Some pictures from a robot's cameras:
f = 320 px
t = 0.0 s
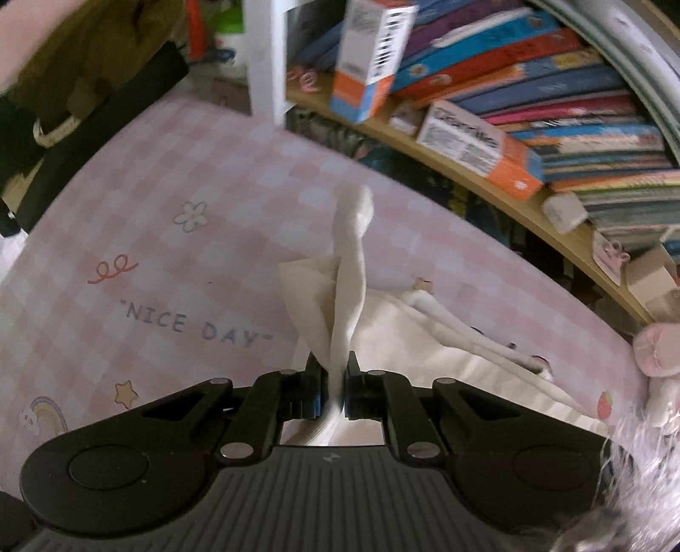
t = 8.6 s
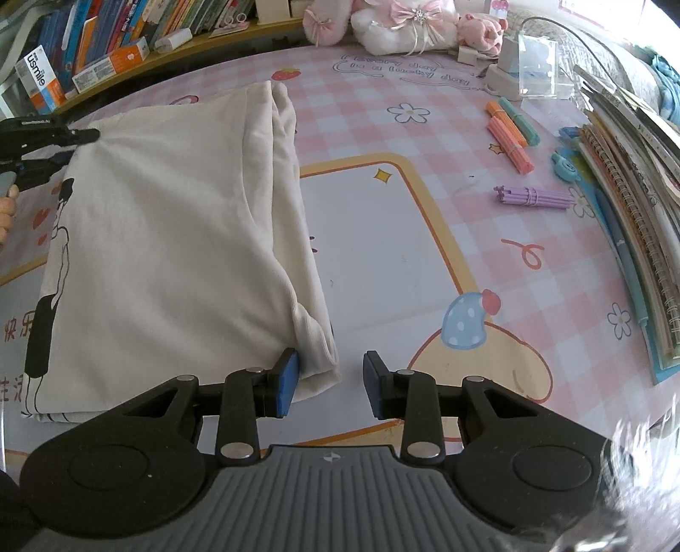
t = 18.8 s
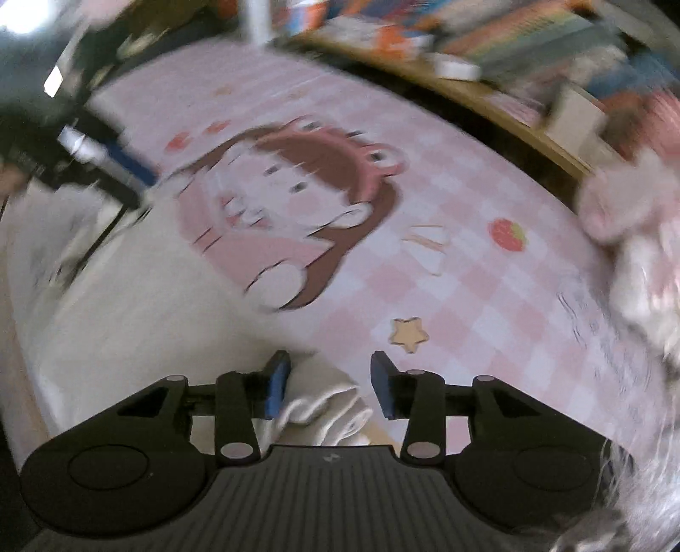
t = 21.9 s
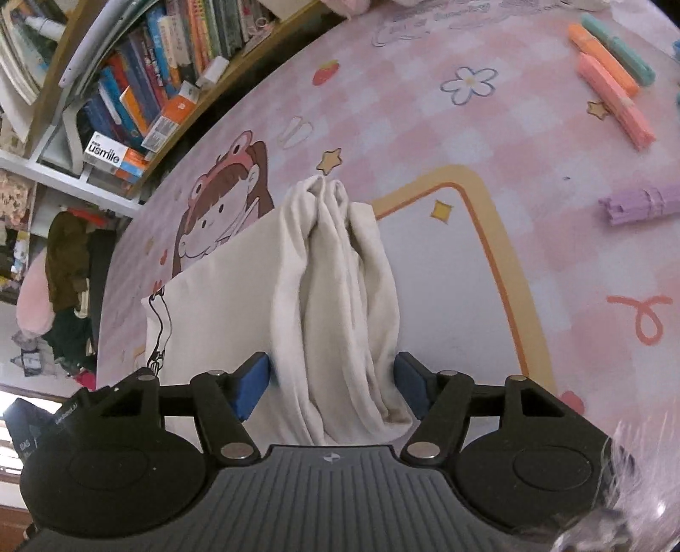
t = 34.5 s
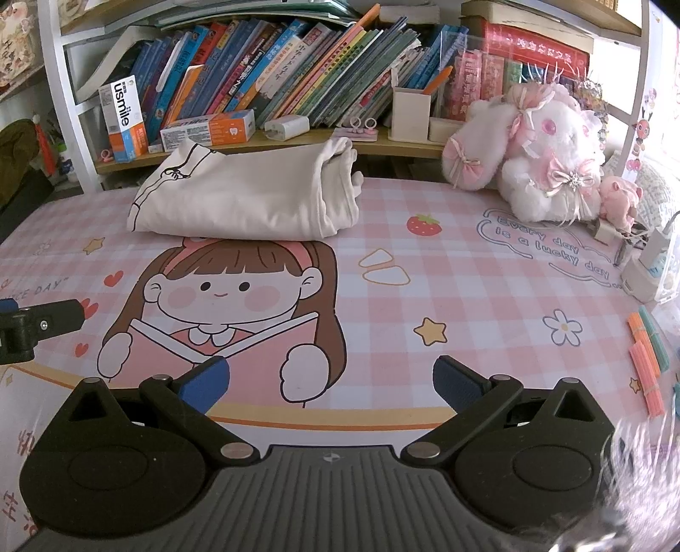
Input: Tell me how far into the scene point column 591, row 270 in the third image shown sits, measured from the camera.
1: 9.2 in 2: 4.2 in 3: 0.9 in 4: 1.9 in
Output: 1
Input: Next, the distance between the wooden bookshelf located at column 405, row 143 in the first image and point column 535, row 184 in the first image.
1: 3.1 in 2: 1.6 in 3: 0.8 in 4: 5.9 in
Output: 4
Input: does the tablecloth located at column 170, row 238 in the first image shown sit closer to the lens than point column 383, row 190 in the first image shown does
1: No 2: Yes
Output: 2
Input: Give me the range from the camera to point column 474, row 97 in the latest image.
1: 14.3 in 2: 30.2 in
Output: 1
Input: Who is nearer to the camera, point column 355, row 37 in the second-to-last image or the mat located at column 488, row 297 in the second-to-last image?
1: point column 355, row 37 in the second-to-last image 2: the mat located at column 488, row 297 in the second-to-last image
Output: 2
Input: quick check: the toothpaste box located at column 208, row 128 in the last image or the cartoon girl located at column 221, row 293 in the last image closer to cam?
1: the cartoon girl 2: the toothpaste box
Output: 1
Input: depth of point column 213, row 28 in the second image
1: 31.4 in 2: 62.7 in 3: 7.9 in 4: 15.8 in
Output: 4
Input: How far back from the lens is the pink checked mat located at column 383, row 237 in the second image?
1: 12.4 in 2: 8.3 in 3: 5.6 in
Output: 2
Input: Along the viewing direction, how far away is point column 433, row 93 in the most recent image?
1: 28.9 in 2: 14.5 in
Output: 2
